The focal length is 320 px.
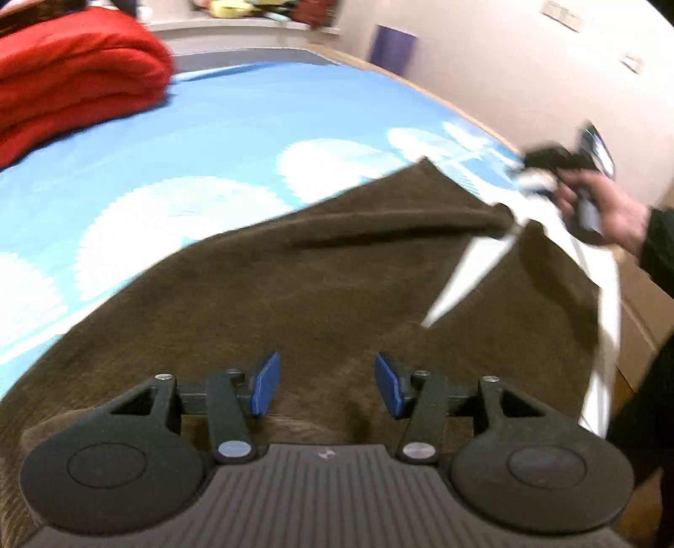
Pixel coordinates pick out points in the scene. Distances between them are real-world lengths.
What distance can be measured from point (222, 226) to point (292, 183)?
13.7 cm

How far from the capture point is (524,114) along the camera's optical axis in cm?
102.7

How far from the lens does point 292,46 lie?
1126 mm

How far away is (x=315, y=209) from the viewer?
38.3cm

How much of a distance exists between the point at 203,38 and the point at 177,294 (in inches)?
44.50

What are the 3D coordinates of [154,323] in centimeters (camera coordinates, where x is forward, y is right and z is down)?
(23.3, -14.6, 3.5)

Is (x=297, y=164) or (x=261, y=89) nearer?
(x=297, y=164)

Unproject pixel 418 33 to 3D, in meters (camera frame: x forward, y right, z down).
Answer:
(1.127, 0.435, -1.207)

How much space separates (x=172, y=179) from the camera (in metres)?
0.38

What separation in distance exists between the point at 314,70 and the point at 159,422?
3.782 ft

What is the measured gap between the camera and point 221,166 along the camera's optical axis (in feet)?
1.40

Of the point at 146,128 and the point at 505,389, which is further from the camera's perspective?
the point at 146,128

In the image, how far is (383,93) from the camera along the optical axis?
2.937 ft

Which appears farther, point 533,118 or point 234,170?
point 533,118

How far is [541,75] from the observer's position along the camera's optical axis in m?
0.87

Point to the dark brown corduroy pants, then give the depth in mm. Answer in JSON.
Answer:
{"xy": [319, 269], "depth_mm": 318}

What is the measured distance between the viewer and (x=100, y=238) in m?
0.29

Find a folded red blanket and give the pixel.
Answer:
[71, 80]

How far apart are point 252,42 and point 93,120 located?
0.88 m
